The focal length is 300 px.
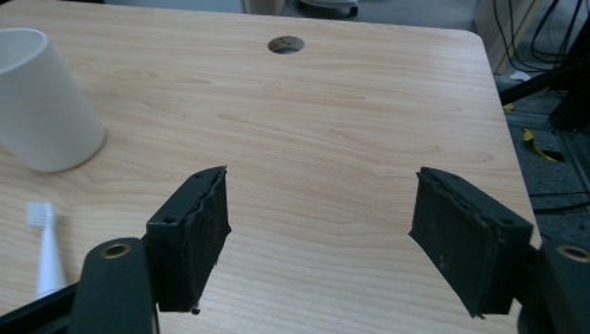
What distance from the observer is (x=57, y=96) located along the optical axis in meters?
0.234

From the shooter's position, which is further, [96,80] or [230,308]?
[96,80]

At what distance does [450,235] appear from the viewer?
8.0 cm

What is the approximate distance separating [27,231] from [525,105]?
1.652m

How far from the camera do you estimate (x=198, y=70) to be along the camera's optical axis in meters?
0.373

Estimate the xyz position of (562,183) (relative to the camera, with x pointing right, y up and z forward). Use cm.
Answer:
(92.9, -5.7, 103.9)

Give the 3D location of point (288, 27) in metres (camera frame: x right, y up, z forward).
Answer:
(-0.008, 0.204, 0.440)

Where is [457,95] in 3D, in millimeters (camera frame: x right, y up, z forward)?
(172, 76, 319)

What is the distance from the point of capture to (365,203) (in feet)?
0.771

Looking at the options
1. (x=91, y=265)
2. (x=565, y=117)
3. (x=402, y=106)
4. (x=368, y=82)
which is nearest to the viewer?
(x=91, y=265)

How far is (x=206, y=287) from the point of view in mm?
198

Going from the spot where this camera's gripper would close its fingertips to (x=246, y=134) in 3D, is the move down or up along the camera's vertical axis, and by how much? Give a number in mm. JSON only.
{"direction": "up", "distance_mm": 38}

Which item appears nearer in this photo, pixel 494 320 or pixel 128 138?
pixel 494 320

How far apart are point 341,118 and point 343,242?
134 millimetres

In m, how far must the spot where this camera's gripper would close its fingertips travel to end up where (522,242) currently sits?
0.063

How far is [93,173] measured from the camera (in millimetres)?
267

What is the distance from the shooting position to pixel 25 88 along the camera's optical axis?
0.697ft

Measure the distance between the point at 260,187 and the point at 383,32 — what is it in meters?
0.305

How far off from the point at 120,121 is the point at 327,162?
0.721ft

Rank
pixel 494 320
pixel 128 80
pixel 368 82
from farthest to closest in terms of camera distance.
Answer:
pixel 128 80 > pixel 368 82 > pixel 494 320

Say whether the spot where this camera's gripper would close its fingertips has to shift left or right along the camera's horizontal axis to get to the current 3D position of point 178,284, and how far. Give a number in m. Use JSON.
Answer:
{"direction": "left", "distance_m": 0.036}

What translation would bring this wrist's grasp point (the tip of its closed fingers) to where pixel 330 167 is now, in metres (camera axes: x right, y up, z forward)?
(0.022, 0.006, 0.149)

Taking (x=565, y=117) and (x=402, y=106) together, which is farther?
(x=565, y=117)

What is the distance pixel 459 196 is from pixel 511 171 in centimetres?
22.0

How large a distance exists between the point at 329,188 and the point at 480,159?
13.6 centimetres

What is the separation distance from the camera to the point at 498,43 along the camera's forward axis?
58.84 inches

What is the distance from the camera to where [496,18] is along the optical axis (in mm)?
1520
